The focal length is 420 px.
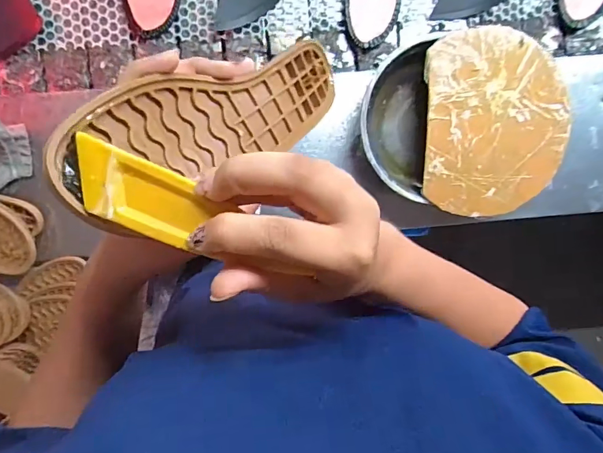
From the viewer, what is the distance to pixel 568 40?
2.155 ft

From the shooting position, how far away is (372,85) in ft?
1.829

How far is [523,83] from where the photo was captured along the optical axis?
564 mm

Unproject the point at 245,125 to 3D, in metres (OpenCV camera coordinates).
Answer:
(-0.038, -0.068, 0.282)

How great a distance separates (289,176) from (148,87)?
11.1 cm

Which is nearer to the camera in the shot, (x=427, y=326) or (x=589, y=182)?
(x=427, y=326)

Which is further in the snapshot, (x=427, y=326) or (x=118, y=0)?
(x=118, y=0)

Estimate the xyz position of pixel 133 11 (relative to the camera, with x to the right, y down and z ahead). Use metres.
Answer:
(-0.239, -0.306, 0.600)

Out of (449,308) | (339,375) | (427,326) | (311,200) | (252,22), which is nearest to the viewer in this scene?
(311,200)

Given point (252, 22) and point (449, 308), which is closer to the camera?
point (449, 308)

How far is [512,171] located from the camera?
57.5 cm

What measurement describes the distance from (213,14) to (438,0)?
0.335 meters

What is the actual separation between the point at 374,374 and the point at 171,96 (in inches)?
7.71

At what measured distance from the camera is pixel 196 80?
25.5 centimetres

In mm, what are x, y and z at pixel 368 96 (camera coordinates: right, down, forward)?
(89, -172, 559)

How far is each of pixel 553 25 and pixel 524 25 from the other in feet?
0.162

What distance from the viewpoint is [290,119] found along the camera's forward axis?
1.018 feet

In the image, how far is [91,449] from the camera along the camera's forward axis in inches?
8.09

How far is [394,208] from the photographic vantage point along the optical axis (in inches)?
25.21

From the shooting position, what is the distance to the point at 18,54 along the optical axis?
0.604 metres

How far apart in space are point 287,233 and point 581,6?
2.331 feet

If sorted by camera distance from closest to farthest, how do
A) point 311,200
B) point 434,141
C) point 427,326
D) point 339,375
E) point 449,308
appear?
point 311,200
point 339,375
point 427,326
point 449,308
point 434,141

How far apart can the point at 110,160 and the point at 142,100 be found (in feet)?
0.169
